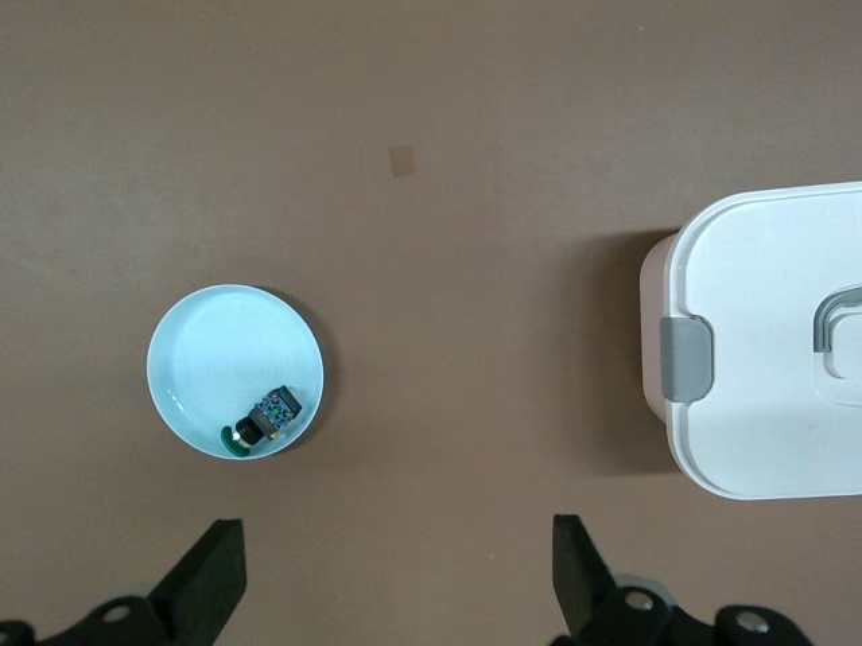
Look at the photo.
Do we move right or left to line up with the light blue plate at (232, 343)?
Left.
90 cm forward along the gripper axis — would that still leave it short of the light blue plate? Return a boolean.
False
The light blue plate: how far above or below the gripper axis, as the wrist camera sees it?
1.2 cm up.
